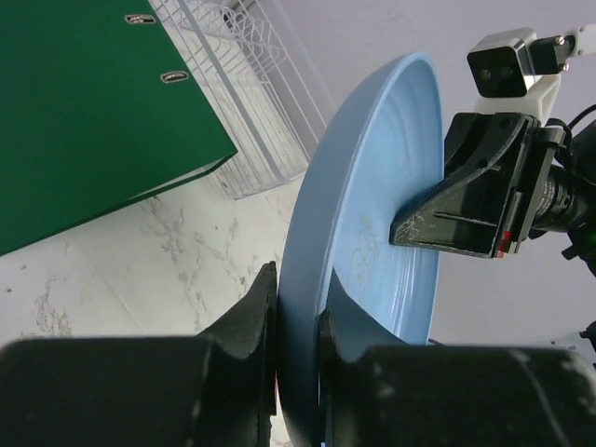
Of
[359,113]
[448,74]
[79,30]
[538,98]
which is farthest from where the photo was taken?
[448,74]

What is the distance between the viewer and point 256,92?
2.437 feet

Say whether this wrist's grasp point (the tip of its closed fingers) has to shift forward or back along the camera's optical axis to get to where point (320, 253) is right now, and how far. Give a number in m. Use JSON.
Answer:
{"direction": "back", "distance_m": 0.048}

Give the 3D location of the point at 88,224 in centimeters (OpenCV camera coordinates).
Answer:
(-22.2, 0.0, 37.5)

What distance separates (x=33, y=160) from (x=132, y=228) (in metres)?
0.114

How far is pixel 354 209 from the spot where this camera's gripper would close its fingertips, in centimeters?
6.5

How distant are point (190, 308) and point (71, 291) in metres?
0.130

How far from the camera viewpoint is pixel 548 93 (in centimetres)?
25.6

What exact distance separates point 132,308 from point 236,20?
2.226 feet

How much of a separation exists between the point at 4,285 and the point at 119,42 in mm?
295

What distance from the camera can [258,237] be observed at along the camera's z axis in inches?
22.65

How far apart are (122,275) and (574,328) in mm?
855

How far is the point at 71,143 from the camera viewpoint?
14.29 inches

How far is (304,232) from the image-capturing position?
10.8 cm

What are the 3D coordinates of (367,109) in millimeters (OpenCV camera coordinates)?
(20, -36, 114)

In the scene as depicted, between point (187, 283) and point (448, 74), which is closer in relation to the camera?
point (187, 283)

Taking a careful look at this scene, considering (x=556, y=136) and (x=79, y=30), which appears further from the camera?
(x=79, y=30)

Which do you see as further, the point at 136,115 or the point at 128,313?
the point at 136,115

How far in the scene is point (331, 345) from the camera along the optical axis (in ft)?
0.224

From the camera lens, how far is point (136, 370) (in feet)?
0.107

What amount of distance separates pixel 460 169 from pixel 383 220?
0.235ft

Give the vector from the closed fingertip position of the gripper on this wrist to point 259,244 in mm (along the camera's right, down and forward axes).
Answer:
(-67, 12, 422)

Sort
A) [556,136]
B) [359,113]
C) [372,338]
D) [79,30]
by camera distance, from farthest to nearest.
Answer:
[79,30]
[556,136]
[359,113]
[372,338]

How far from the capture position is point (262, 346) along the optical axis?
0.238ft

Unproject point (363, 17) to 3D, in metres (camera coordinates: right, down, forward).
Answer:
(0.119, -0.409, 0.713)

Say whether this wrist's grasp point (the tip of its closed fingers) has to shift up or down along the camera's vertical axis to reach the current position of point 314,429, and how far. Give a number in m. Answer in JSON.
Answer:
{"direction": "down", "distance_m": 0.036}

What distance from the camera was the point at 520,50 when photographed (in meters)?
0.247
